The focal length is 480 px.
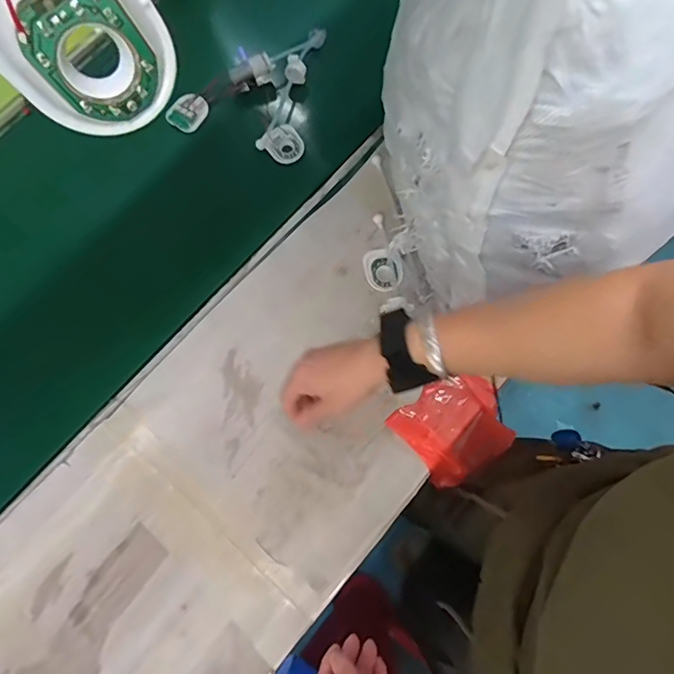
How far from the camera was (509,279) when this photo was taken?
44.2cm

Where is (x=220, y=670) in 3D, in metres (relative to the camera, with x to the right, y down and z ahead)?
(-0.124, 0.355, 0.510)

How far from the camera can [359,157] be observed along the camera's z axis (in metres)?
0.66

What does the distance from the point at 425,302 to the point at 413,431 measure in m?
0.16

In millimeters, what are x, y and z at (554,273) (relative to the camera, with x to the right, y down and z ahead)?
(191, -56, 420)

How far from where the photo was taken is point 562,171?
0.34 m

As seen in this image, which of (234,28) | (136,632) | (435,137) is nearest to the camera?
(435,137)

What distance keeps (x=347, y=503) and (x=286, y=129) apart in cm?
50.8

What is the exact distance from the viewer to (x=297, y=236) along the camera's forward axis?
63.9 cm

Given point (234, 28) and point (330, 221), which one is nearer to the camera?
point (330, 221)

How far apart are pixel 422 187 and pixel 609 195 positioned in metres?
0.15

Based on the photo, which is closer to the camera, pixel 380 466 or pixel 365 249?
pixel 380 466

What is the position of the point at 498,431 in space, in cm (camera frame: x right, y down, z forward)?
(23.6, 13.8, 70.0)

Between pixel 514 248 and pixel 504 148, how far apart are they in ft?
0.37

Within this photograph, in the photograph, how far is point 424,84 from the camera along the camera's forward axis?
0.34 meters

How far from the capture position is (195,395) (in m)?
0.58

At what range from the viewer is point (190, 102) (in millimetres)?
694

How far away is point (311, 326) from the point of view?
61.5 centimetres

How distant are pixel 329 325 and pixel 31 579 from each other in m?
0.45

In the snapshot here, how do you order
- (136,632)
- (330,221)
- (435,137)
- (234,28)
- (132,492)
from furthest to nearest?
(234,28), (330,221), (132,492), (136,632), (435,137)

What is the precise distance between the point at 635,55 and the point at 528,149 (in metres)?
0.07

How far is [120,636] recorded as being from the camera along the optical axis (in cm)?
51.7

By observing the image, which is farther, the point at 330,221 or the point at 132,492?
the point at 330,221
